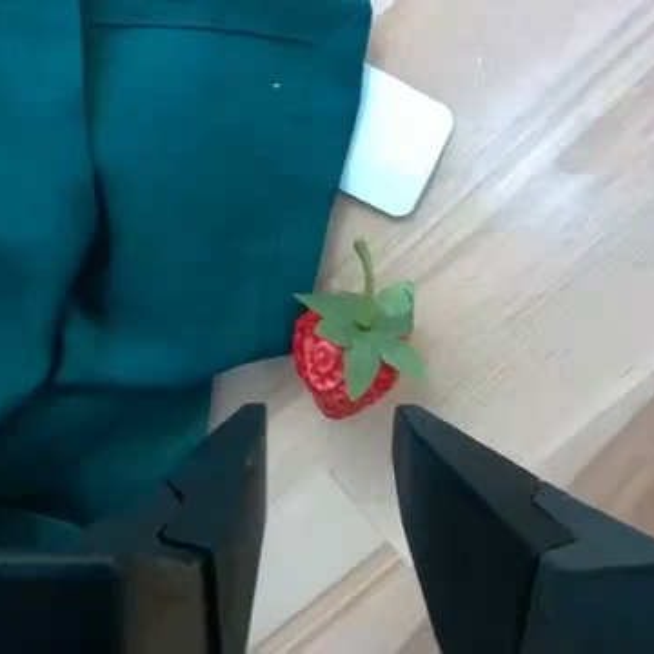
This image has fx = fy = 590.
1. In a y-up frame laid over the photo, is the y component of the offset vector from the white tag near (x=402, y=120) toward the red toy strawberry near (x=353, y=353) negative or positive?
Negative
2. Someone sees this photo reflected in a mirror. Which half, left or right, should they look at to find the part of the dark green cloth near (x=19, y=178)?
Right
